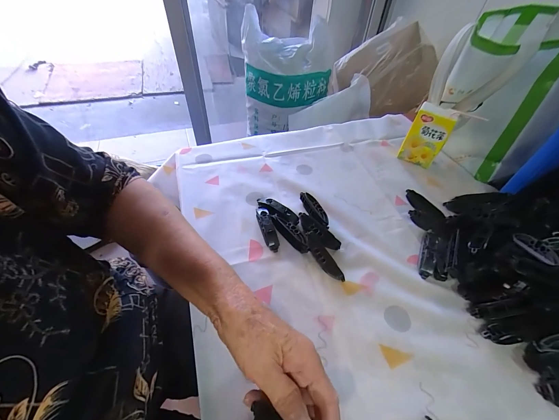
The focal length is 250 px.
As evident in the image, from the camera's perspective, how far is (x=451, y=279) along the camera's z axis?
0.353 m

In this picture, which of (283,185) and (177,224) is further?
(283,185)

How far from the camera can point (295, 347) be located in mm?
205

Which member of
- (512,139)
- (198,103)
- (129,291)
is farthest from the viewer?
(198,103)

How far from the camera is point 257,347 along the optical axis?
0.197 m

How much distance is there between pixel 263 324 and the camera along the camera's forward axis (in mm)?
208

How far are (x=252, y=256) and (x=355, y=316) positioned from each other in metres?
0.156

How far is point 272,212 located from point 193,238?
152 millimetres

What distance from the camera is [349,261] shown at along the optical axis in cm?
36.3

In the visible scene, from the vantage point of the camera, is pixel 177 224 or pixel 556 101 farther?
pixel 556 101

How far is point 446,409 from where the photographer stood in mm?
255

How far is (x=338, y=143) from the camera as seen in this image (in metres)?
0.547

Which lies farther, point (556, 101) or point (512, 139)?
point (512, 139)

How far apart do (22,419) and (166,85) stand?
2.127 metres

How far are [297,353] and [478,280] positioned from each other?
10.64 inches

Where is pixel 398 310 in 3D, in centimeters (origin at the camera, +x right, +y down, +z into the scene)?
(15.2, 12.7, 32.0)

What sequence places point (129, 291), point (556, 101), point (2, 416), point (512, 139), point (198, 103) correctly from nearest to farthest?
point (2, 416), point (129, 291), point (556, 101), point (512, 139), point (198, 103)

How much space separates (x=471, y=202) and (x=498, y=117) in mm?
163

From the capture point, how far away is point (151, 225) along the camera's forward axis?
0.901 ft

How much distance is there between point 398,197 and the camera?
1.479 ft

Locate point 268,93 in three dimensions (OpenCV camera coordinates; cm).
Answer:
(-4.1, -42.3, 91.8)

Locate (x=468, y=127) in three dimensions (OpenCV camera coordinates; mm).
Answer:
(368, -160, 491)

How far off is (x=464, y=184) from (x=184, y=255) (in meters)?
0.494
